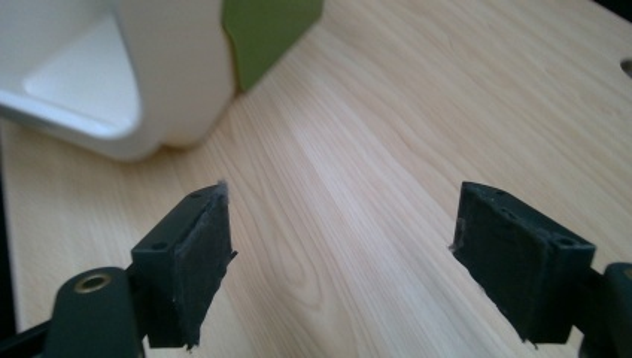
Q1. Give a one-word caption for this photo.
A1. Gripper

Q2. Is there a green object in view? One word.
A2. Yes

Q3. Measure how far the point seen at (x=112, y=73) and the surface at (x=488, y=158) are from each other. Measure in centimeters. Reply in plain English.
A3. Around 26.8 centimetres, point to point.

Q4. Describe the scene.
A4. Two dark gripper fingers reach in from the lower left and lower right over a light surface with a wood-grain pattern. A white, hollow-looking object sits at the upper left, with a flat-sided green object beside it. The space between the fingers is empty.

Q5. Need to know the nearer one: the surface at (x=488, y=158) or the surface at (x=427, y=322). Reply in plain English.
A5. The surface at (x=427, y=322) is closest.

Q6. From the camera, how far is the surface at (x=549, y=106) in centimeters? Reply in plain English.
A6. 26.8 centimetres from the camera.

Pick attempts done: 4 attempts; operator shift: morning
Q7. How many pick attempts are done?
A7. 4 attempts are done.

